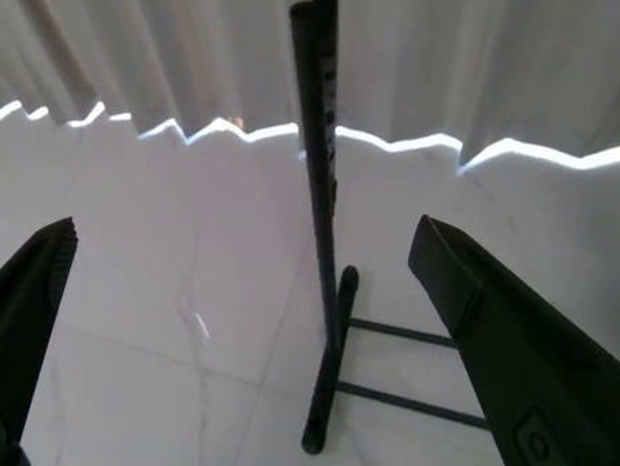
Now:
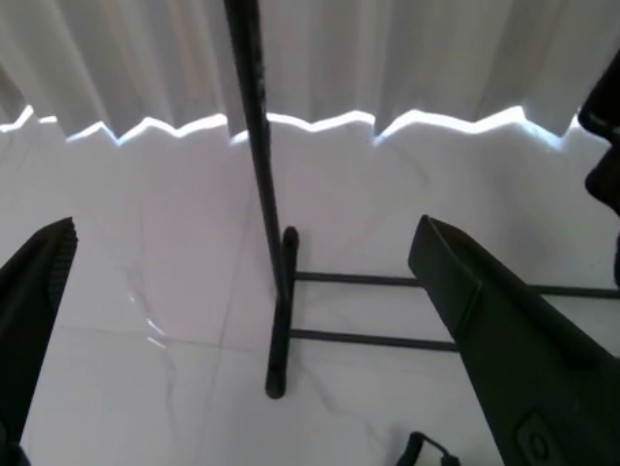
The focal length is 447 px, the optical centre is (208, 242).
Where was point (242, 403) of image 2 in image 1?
[275, 452]
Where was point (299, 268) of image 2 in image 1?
[355, 314]
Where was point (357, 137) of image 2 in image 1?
[439, 164]
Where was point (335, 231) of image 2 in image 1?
[402, 276]
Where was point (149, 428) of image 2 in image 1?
[177, 459]
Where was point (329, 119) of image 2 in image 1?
[411, 140]
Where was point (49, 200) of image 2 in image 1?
[109, 202]
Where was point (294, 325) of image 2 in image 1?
[342, 377]
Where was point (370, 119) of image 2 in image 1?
[457, 145]
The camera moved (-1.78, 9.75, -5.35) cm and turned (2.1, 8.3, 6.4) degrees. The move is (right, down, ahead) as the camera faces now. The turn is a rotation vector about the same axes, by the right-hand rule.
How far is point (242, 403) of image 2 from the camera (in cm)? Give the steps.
Same point in image 1: (275, 452)
Lens distortion: small
With the camera's turn undone = (275, 452) rotated by (-2.1, -8.3, -6.4) degrees = (234, 464)
Shift in y = 464 - 403 = 61 px
Pixels from centre = 464 - 242 = 222 px
Depth = (focal length · move down - pixels from centre · move ahead) / shift = (447 · 9.75 - 222 · (-5.35)) / 61 = (4358.25 - (-1187.7)) / 61 = 5545.95 / 61 = 90.9 cm
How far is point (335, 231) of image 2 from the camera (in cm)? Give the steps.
Same point in image 1: (402, 276)
Lens distortion: small
With the camera's turn undone = (402, 276) rotated by (-2.1, -8.3, -6.4) degrees = (333, 273)
Shift in y = 273 - 231 = 42 px
Pixels from centre = 273 - 242 = 31 px
Depth = (focal length · move down - pixels from centre · move ahead) / shift = (447 · 9.75 - 31 · (-5.35)) / 42 = (4358.25 - (-165.85)) / 42 = 4524.1 / 42 = 107.7 cm
